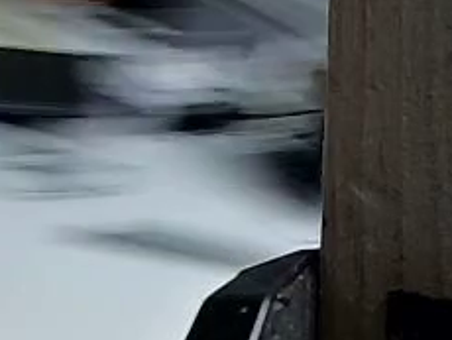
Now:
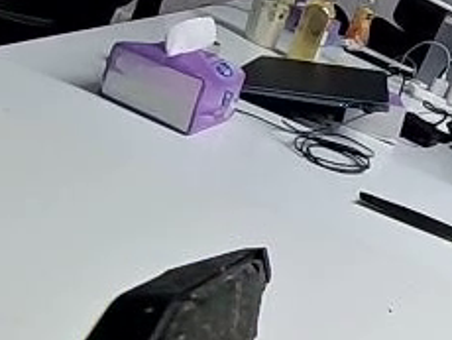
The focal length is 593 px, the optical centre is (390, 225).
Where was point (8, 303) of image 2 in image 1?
out of view
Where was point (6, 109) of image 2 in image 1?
out of view
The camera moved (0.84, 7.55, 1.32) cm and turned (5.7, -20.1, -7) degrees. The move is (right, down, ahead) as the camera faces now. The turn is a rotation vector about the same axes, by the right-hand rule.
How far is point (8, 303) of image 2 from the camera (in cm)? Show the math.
Match in image 1: out of view, so can't triangulate
Depth ≈ 28.2 cm
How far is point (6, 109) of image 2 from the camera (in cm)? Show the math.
Match in image 1: out of view, so can't triangulate
Depth ≈ 45.7 cm
